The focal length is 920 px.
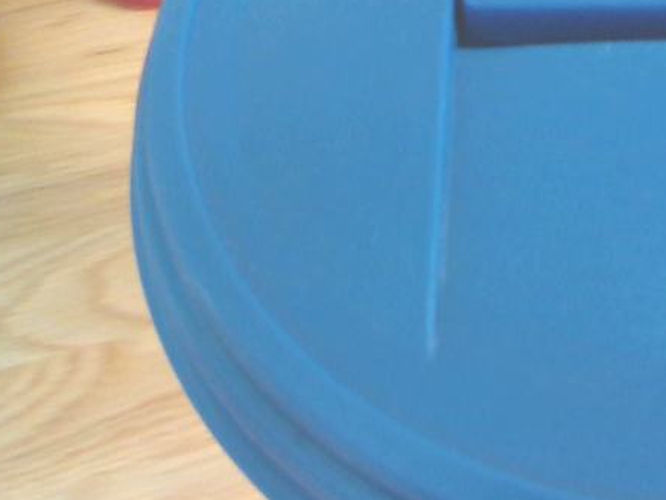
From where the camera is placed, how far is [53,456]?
0.335m

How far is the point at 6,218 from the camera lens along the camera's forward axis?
389 millimetres

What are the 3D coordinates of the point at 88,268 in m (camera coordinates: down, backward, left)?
(0.007, -0.373, 0.097)

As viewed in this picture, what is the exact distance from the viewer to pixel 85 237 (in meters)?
0.380

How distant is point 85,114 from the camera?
0.413 meters

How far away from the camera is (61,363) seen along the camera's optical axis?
13.91 inches

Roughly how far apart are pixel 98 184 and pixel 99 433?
110mm

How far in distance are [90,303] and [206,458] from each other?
81 mm

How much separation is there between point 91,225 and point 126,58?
0.090 meters

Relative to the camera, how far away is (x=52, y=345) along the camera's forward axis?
357 millimetres

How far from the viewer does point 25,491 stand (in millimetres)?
329

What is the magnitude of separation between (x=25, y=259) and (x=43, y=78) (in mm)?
94

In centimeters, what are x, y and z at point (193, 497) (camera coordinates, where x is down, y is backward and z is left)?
(8.6, -32.2, 4.8)

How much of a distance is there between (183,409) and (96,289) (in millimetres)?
64

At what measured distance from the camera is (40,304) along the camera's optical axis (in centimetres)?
36.7

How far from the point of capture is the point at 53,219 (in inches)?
15.22

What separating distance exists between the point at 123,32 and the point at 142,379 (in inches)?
6.92

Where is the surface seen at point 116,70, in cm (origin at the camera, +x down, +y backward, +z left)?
(-8.1, -42.5, 9.8)
